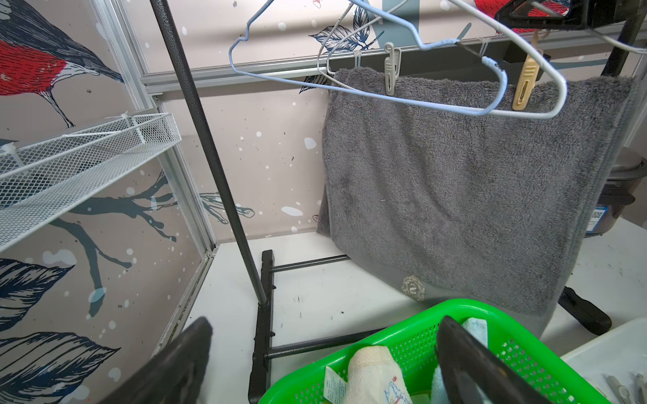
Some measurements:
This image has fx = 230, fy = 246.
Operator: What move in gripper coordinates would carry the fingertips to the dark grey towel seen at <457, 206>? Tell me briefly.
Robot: Shift 215 millimetres right, 87 millimetres down and 254 millimetres forward.
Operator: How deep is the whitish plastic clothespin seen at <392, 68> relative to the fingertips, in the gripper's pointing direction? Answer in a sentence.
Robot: Along the tool axis, the whitish plastic clothespin seen at <392, 68> sits beyond the tool tip by 315 millimetres.
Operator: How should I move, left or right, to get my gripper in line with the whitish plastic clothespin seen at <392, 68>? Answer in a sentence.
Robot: Relative to the end effector, the whitish plastic clothespin seen at <392, 68> falls on the right.
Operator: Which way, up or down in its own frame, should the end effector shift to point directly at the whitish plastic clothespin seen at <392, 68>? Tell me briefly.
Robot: You'd move up.
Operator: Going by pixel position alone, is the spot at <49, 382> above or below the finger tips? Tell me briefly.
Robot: In the camera image, the spot at <49, 382> is below the finger tips.
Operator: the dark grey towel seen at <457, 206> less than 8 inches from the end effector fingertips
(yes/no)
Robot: No
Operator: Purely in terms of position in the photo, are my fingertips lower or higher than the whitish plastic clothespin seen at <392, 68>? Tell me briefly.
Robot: In the photo, the fingertips appear lower than the whitish plastic clothespin seen at <392, 68>.
